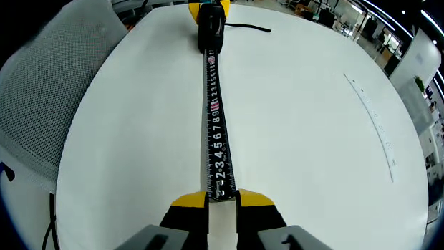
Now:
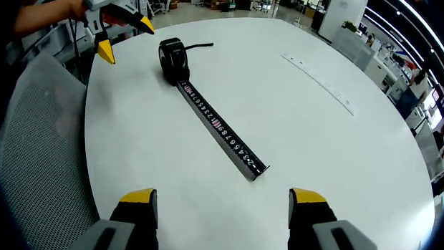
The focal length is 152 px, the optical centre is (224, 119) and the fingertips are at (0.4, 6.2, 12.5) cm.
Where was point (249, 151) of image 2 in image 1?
[228, 159]
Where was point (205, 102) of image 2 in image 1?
[217, 77]
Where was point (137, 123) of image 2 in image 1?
[144, 75]
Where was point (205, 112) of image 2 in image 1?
[212, 88]
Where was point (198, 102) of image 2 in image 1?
[212, 75]
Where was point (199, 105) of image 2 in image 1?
[211, 79]
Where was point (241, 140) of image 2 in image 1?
[227, 140]
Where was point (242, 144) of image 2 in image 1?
[226, 145]
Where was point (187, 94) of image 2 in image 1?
[208, 64]
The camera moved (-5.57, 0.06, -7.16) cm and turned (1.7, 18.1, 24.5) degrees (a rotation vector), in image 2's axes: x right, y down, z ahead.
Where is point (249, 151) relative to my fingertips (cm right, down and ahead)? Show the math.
Same point in image 1: (228, 159)
Lens distortion: small
Without the rotation = (228, 159) rotated by (-1.7, -18.1, -24.5) degrees = (198, 170)
Disparity in x = 198 - 249 = -51 px
Pixels from centre = 198 - 224 = -26 px
Depth = (focal length × move right - pixels from centre × move ahead) / disparity = (152 × (-5.57) - (-26) × (-7.16)) / (-51) = (-846.64 - 186.16) / (-51) = -1032.8 / (-51) = 20.3 cm
Right of the camera ≈ 3.4 cm
Down from the camera ≈ 4.4 cm
Offset = (right, down, depth) - fingertips = (3.4, 4.4, 20.3) - (0.4, 6.2, 12.5) = (3.0, -1.8, 7.8) cm
Between the fingers? no
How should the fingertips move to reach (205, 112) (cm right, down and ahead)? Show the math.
Same point in image 1: (212, 88)
Lens distortion: small
Without the rotation = (212, 88) rotated by (-1.7, -18.1, -24.5) degrees = (150, 109)
Disparity in x = 150 - 205 = -55 px
Pixels from centre = 150 - 224 = -74 px
Depth = (focal length × move right - pixels from centre × move ahead) / disparity = (152 × (-5.57) - (-74) × (-7.16)) / (-55) = (-846.64 - 529.84) / (-55) = -1376.48 / (-55) = 25.0 cm
Right of the camera = (x - centre x) × depth / focal length = (205 - 224) × 25.0 / 152 = -3.1 cm
Down from the camera = (y - centre y) × depth / focal length = (112 - 119) × 25.0 / 152 = -1.2 cm
Offset = (right, down, depth) - fingertips = (-3.1, -1.2, 25.0) - (0.4, 6.2, 12.5) = (-3.5, -7.4, 12.5) cm
Between the fingers? no
